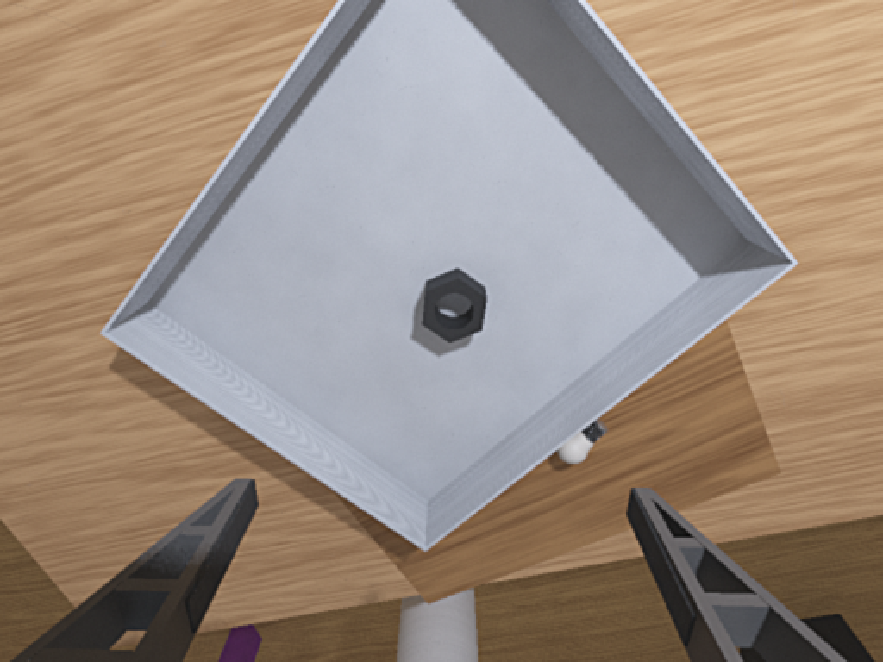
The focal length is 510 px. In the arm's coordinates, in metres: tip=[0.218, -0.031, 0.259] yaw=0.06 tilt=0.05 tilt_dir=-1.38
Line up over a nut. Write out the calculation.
Nut: at (456, 323)
Spot straight below the gripper: (445, 238)
Offset right in the picture ≈ 0.008 m
Offset up in the picture ≈ -0.053 m
Picture right, in the arm's axes = (cos(yaw), sin(yaw)) = (cos(0.06), sin(0.06)) = (0.998, 0.060)
Picture up, in the arm's axes = (-sin(yaw), cos(yaw)) = (-0.060, 0.998)
Move = offset right × picture right + offset up × picture up = 0.008 × (0.998, 0.060) + (-0.053) × (-0.060, 0.998) = (0.011, -0.052) m
Goal = tip + move = (0.218, -0.031) + (0.011, -0.052) = (0.229, -0.083) m
Length of the move = √(0.011² + (-0.052)²) = 0.053 m
Lined up already (within 0.02 m)? 0.053 ≥ 0.02, so no
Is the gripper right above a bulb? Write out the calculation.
Bulb: at (582, 442)
Spot straight below the gripper: (445, 238)
Offset right in the picture ≈ 0.101 m
Offset up in the picture ≈ -0.142 m
Picture right, in the arm's axes = (cos(yaw), sin(yaw)) = (cos(0.06), sin(0.06)) = (0.998, 0.060)
Picture up, in the arm's axes = (-sin(yaw), cos(yaw)) = (-0.060, 0.998)
Move = offset right × picture right + offset up × picture up = 0.101 × (0.998, 0.060) + (-0.142) × (-0.060, 0.998) = (0.109, -0.136) m
Goal = tip + move = (0.218, -0.031) + (0.109, -0.136) = (0.327, -0.167) m
Length of the move = √(0.109² + (-0.136)²) = 0.174 m
Lined up (within 0.02 m)? 0.174 ≥ 0.02, so no
